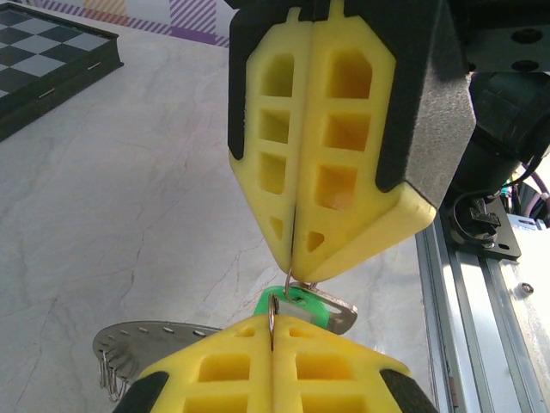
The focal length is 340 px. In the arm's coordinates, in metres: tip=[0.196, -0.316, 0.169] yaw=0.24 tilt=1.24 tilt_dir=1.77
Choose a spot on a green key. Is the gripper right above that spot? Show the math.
Green key: pixel (296, 306)
Spot straight below the gripper: below the picture
Error right in the picture ≈ 0.007 m
Error up in the picture ≈ 0.009 m
Picture right, in the arm's axes = (cos(yaw), sin(yaw)) = (cos(0.24), sin(0.24)) = (0.971, 0.238)
Picture up, in the arm's axes = (-sin(yaw), cos(yaw)) = (-0.238, 0.971)
Move = error right * picture right + error up * picture up = 0.007 * (0.971, 0.238) + 0.009 * (-0.238, 0.971) = (0.005, 0.010) m
New position = tip + move = (0.196, -0.316) + (0.005, 0.010) = (0.201, -0.306) m
Length of the move = sqrt(0.005^2 + 0.010^2) = 0.011 m
Lined up (within 0.02 m)? 0.011 < 0.02, so yes
